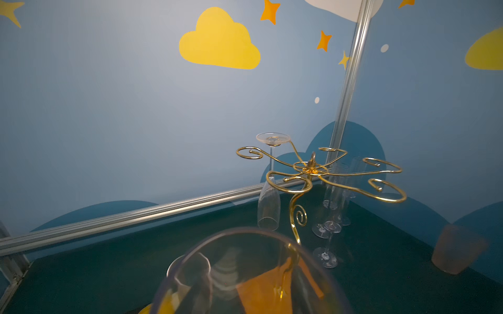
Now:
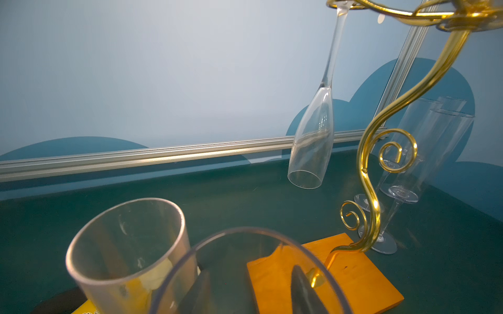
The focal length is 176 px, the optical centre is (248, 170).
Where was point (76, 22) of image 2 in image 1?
[117, 134]
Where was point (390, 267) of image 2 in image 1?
[331, 276]
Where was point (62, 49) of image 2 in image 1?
[106, 149]
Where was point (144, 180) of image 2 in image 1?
[153, 229]
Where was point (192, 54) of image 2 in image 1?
[190, 139]
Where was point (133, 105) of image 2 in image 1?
[148, 176]
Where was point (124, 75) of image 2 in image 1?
[144, 158]
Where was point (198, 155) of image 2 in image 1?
[194, 206]
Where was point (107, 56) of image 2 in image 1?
[134, 149]
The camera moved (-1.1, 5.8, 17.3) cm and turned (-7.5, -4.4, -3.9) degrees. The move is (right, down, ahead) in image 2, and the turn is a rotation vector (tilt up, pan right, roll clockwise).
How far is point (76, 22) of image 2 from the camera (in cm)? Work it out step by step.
In image 1: (117, 134)
Lens distortion: small, but non-square pixels can throw off triangulation
Depth ≈ 29.3 cm
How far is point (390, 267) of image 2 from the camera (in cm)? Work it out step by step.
In image 1: (331, 276)
Lens distortion: small, but non-square pixels can throw off triangulation
Depth ≈ 32.0 cm
